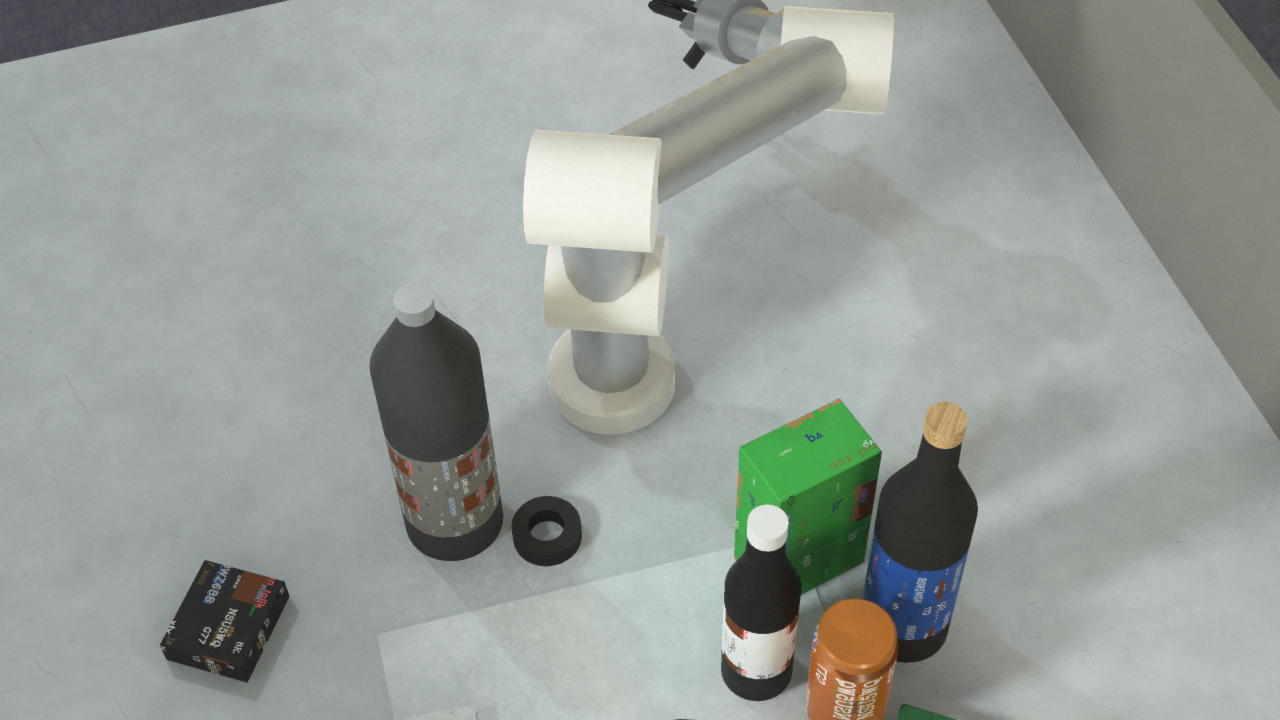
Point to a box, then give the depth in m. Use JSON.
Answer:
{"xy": [813, 490], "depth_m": 1.392}

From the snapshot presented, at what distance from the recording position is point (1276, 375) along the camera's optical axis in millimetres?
1592

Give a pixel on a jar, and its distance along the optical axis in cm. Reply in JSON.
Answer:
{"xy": [852, 662], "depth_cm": 133.8}

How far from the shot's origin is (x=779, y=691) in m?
1.461

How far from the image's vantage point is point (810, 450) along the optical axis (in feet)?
4.615

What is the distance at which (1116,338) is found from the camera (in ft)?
5.548

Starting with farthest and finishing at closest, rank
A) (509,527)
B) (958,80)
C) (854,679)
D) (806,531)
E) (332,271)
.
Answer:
1. (958,80)
2. (332,271)
3. (509,527)
4. (806,531)
5. (854,679)

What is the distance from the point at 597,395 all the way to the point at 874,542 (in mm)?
335

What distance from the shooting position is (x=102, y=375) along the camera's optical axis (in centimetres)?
168.4

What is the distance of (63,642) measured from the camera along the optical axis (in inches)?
59.40

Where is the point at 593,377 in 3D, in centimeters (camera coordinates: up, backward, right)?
(-1.6, -160.5, -4.2)

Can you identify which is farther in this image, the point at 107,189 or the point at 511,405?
the point at 107,189

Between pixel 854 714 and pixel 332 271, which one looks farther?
pixel 332 271

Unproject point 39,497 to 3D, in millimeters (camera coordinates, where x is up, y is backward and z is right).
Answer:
(-125, -1600, -546)

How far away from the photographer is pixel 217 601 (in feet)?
4.919

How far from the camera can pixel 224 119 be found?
189.2 cm

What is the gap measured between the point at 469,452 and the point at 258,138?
59.9 cm

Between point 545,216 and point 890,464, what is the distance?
44.2cm

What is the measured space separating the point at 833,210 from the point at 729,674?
55.3 cm
